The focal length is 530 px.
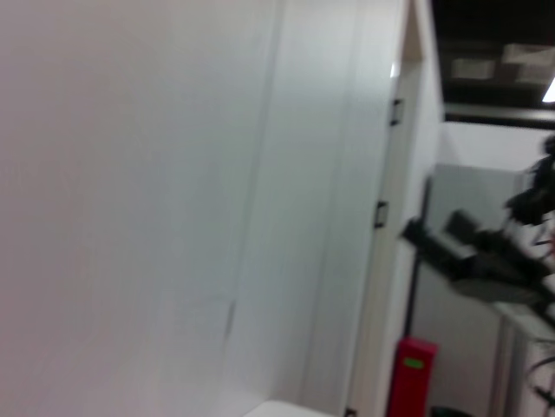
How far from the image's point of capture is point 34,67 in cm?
27.1
